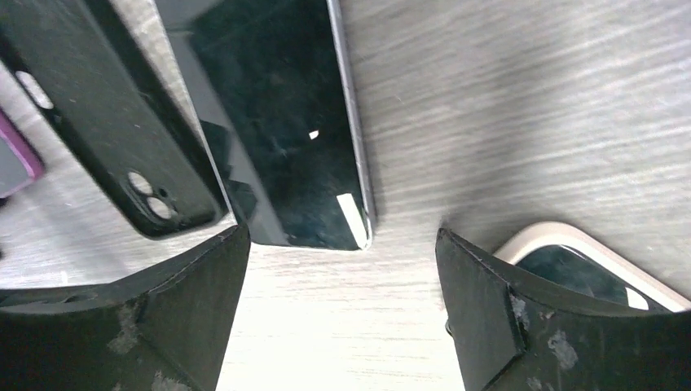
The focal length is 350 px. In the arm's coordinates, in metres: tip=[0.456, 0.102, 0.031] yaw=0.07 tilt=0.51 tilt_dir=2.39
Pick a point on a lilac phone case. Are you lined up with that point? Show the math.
Lilac phone case: pixel (20, 163)
Where the gripper would land: (347, 225)
Offset right in the image ~ -0.219 m
Offset up in the image ~ -0.004 m
Image right, in the arm's axes = (cos(yaw), sin(yaw)) = (cos(0.07), sin(0.07)) = (0.998, 0.070)
Image up, in the arm's axes = (-sin(yaw), cos(yaw)) = (-0.070, 0.998)
Move = offset right * image right + offset up * image up = -0.219 * (0.998, 0.070) + (-0.004) * (-0.070, 0.998) = (-0.218, -0.019) m
New position = tip + move = (0.456, 0.102) + (-0.218, -0.019) = (0.238, 0.083) m
Distance to move = sqrt((-0.218)**2 + (-0.019)**2) = 0.219 m
Lined up (within 0.02 m)? 0.219 >= 0.02, so no
